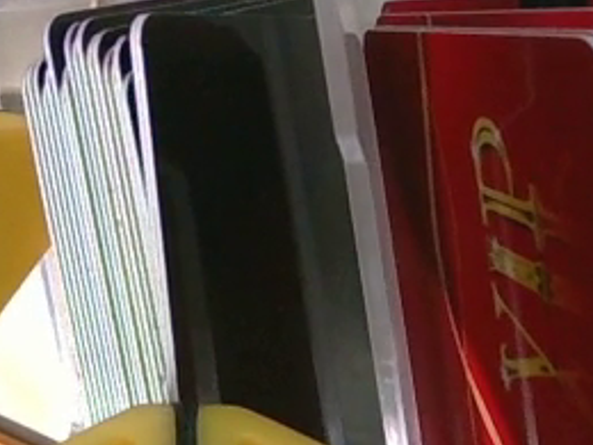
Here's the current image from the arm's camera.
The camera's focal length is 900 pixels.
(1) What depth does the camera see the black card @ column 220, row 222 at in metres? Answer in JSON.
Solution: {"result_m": 0.102}
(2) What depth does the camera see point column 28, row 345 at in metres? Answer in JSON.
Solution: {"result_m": 0.214}
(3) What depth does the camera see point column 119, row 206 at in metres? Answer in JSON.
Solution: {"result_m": 0.097}
